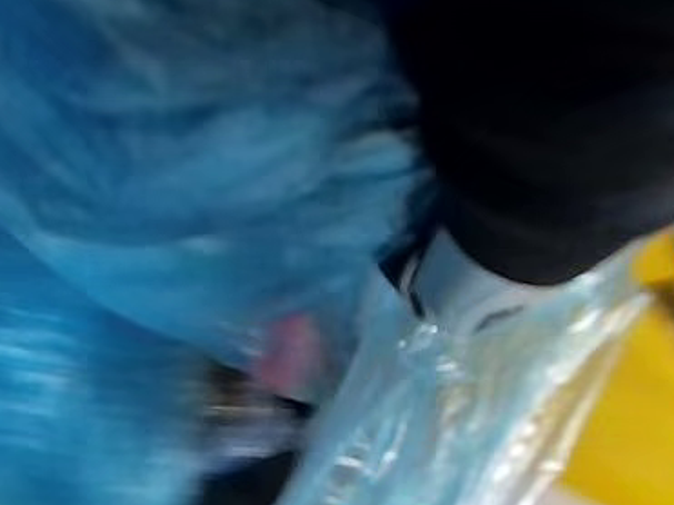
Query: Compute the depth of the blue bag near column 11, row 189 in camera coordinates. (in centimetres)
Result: 11.4 centimetres
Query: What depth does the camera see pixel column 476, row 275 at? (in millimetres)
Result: 89 millimetres
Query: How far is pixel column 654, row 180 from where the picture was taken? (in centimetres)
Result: 5.7 centimetres
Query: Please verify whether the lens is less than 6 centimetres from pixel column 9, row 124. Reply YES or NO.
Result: NO
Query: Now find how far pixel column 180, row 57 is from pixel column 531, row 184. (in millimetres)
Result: 63 millimetres
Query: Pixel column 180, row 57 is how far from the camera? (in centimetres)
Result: 9.6 centimetres
